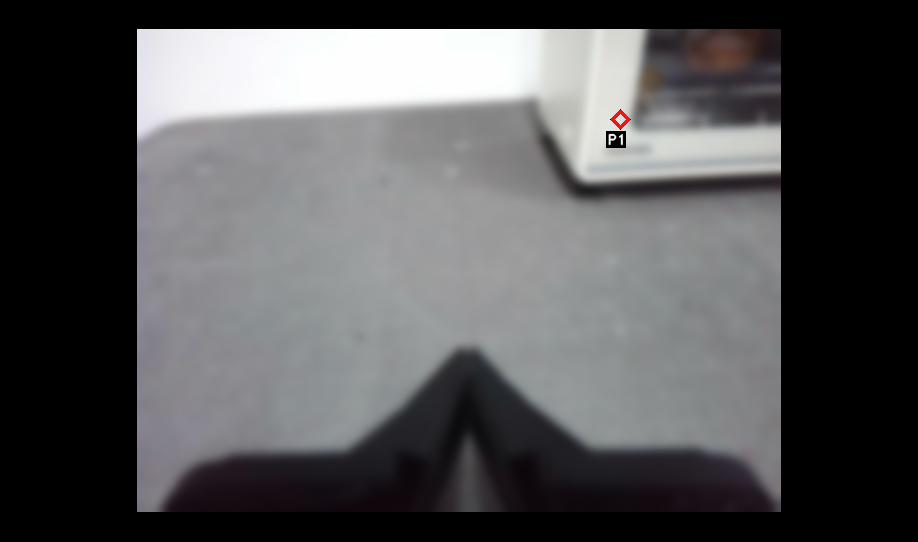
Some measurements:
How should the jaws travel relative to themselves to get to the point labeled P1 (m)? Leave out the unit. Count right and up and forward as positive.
0.126, 0.055, 0.295

